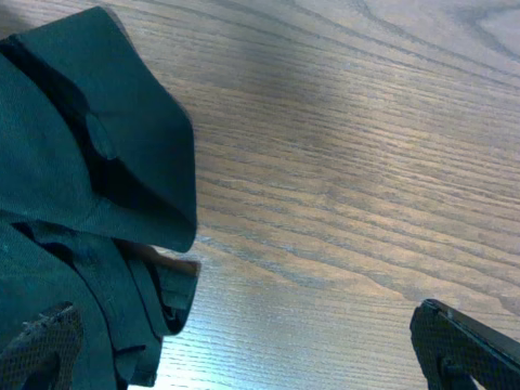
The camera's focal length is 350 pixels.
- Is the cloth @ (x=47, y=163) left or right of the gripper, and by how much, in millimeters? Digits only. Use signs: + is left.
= +115
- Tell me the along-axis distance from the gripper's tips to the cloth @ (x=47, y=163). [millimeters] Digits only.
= 117
